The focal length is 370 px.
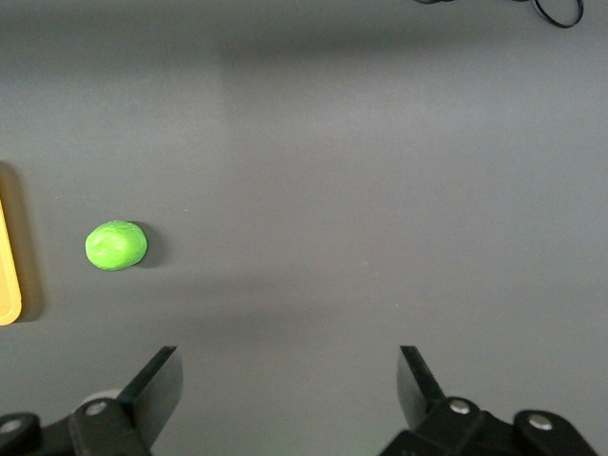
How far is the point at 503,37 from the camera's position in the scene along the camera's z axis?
523 millimetres

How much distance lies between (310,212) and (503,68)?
351 mm

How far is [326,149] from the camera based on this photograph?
1.820 ft

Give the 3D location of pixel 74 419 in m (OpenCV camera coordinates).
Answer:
(-0.065, 0.053, 0.102)

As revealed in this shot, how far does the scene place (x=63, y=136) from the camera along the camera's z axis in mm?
561

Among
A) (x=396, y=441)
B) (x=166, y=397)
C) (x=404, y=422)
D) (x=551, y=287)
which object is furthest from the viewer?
(x=404, y=422)

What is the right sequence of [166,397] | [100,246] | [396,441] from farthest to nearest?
1. [100,246]
2. [166,397]
3. [396,441]

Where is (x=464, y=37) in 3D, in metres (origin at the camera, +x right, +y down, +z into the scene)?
(0.227, -0.276, 0.524)

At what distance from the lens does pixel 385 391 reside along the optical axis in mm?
619

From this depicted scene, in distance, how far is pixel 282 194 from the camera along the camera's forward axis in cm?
56.8

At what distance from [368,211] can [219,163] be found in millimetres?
239

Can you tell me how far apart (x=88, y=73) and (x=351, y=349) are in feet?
1.943

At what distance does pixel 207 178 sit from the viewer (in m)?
0.566

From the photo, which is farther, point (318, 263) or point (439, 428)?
point (318, 263)

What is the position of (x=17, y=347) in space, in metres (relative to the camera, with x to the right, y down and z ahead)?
(-0.492, 0.201, 0.621)

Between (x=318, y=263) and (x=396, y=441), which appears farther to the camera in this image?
(x=318, y=263)

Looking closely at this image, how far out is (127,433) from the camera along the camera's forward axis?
0.089 meters

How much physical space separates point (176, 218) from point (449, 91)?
457mm

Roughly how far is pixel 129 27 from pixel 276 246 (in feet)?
1.279

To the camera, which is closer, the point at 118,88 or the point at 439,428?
the point at 439,428

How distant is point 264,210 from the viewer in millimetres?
572

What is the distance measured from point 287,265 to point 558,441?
0.506 meters

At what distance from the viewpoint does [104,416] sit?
0.102m
